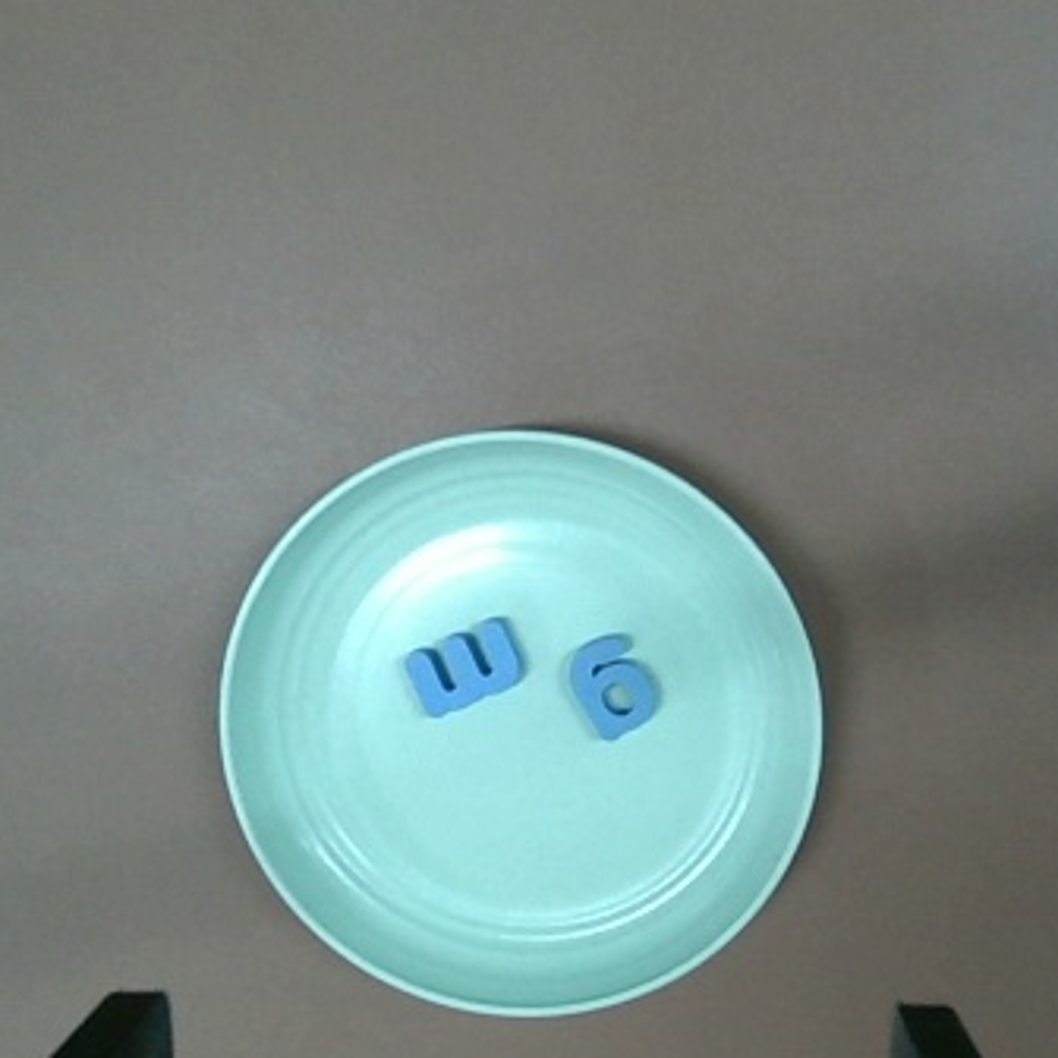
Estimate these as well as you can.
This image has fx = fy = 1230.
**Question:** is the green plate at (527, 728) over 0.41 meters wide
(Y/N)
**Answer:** N

